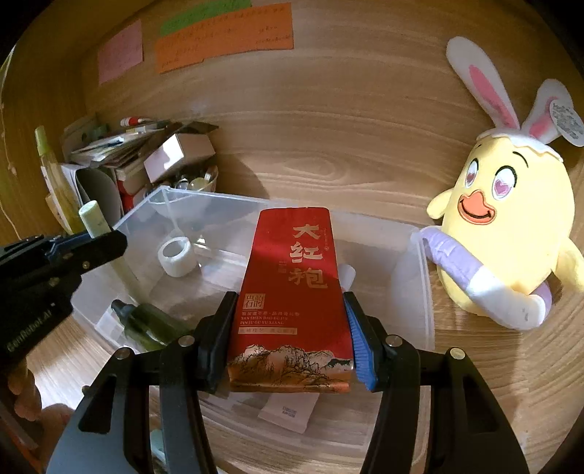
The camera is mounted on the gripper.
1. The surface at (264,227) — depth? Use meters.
I'd estimate 0.160 m.
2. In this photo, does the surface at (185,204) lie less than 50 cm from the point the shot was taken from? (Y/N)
Y
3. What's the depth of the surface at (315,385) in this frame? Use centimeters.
Depth: 7.9 cm.
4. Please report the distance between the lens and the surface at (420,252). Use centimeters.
Around 14.0 cm.
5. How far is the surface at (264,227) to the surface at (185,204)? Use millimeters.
Somewhere around 110 mm.
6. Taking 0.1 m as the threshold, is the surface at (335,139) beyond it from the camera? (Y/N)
Y
